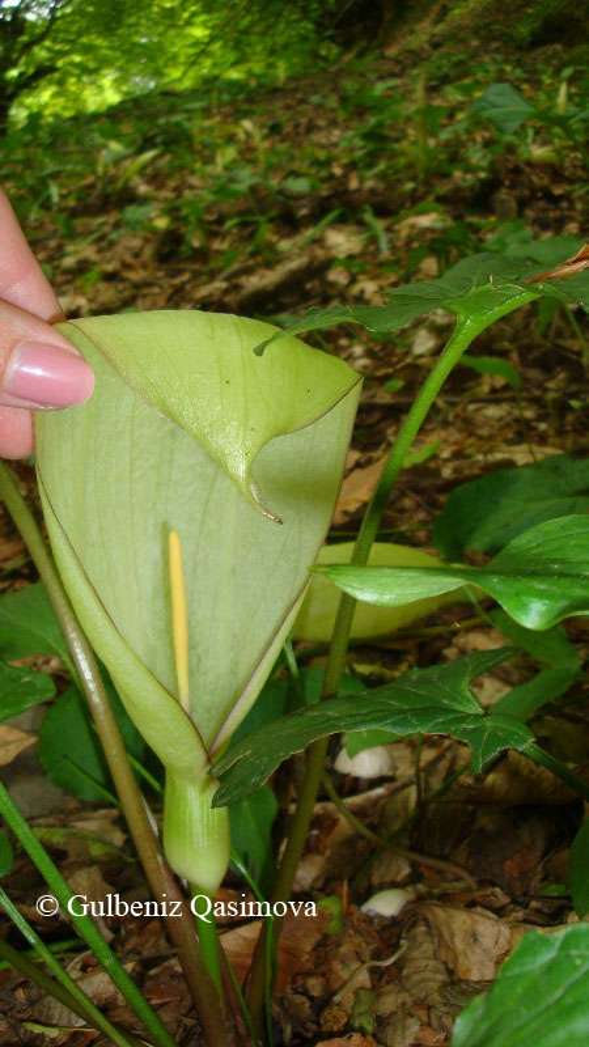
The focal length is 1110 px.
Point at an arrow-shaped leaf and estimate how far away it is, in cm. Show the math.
Pixel: (386, 713)
Endpoints: (214, 768), (512, 653)
Apparent size = √((512 − 214)² + (768 − 653)²) = 319 px
Real size ≈ 5.9 cm
Depth = focal length × real size / apparent size = 1110 × 5.9 / 319 = 20.5 cm
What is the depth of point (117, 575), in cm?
24.9
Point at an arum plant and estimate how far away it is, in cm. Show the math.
Pixel: (194, 532)
Endpoints: (199, 317), (215, 971)
Apparent size = √((215 − 199)² + (971 − 317)²) = 654 px
Real size ≈ 14.4 cm
Depth = focal length × real size / apparent size = 1110 × 14.4 / 654 = 24.4 cm
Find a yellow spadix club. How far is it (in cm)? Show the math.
Pixel: (179, 619)
Endpoints: (174, 532), (189, 715)
Apparent size = √((189 − 174)² + (715 − 532)²) = 184 px
Real size ≈ 4.0 cm
Depth = focal length × real size / apparent size = 1110 × 4.0 / 184 = 24.1 cm
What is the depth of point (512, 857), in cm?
30.9
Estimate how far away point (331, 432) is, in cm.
24.5
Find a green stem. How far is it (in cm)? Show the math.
Pixel: (347, 615)
Endpoints: (253, 1018), (457, 317)
Apparent size = √((457 − 253)² + (1018 − 317)²) = 730 px
Real size ≈ 15.5 cm
Depth = focal length × real size / apparent size = 1110 × 15.5 / 730 = 23.6 cm
